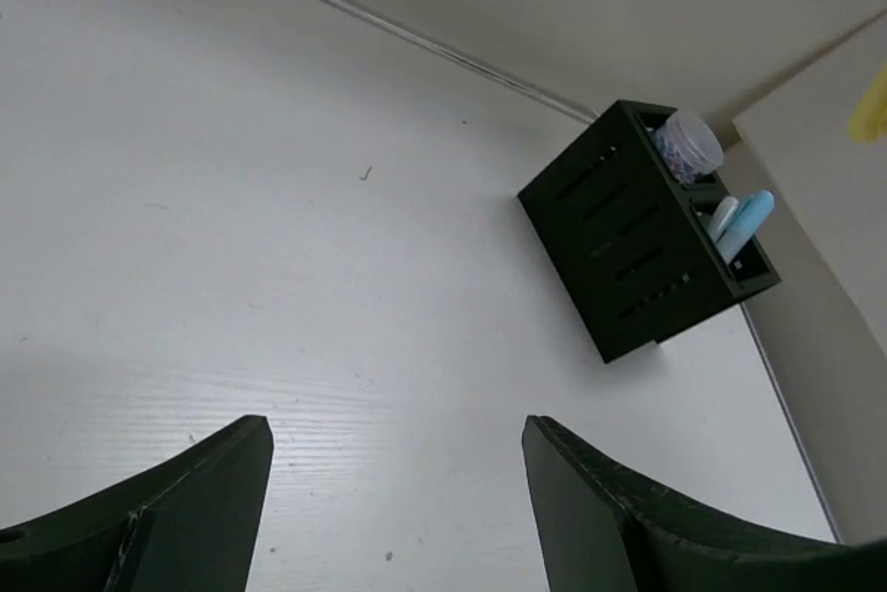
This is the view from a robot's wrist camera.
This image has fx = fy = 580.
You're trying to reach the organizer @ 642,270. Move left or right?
It's right for the organizer @ 642,270.

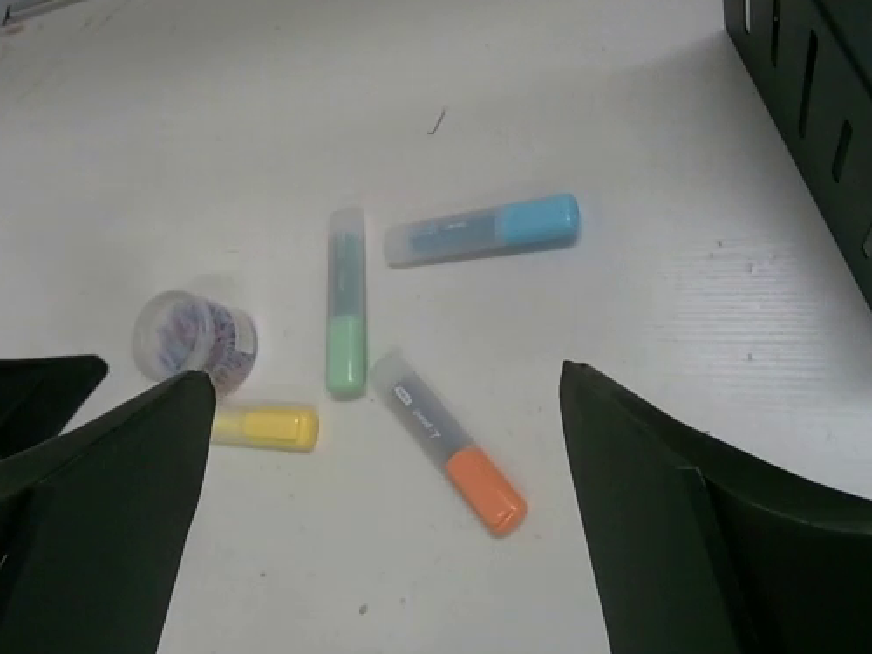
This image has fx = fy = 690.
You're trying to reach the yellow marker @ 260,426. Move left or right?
It's left for the yellow marker @ 260,426.

